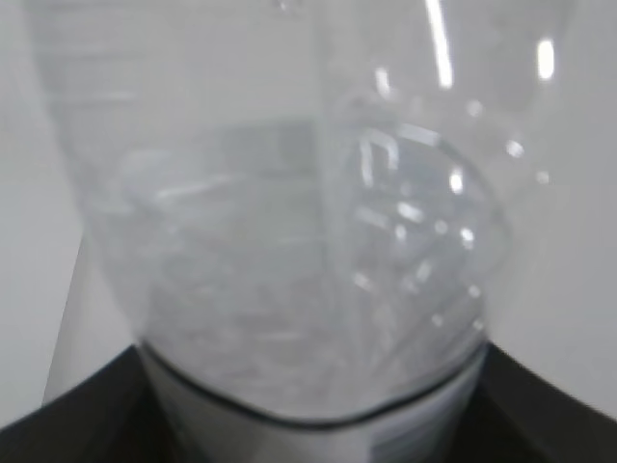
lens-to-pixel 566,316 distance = 32.0 centimeters
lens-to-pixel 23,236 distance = 41.5 centimeters
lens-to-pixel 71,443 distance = 6.2 centimeters
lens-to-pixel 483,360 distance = 8.8 centimeters
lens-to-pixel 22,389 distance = 40.7 centimeters
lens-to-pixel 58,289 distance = 45.6 centimeters
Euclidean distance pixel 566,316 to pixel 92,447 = 33.0 centimeters
